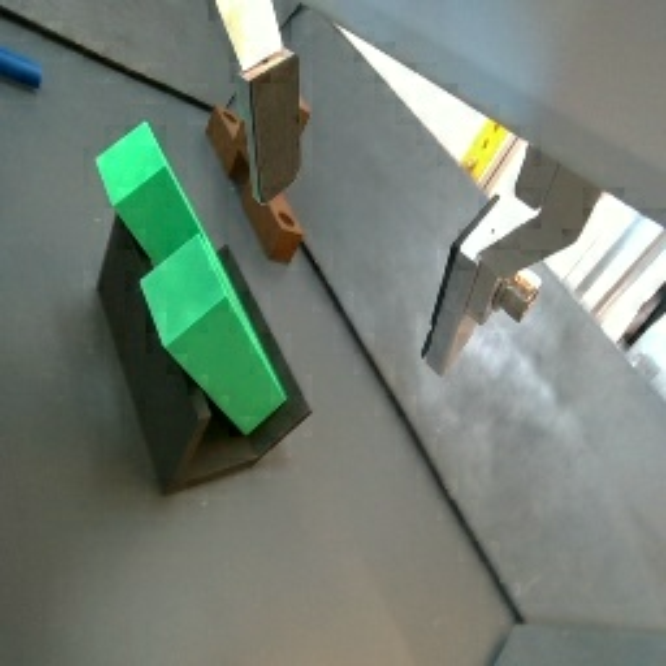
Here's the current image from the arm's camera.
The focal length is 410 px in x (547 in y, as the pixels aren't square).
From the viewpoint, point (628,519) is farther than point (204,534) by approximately 12.1 cm.
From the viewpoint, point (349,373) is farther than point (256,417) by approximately 13.5 cm.
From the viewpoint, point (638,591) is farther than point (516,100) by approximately 24.3 cm.
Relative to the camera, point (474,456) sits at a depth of 35.6 cm.
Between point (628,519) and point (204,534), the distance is 33.2 cm.
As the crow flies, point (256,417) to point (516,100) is 20.1 cm.
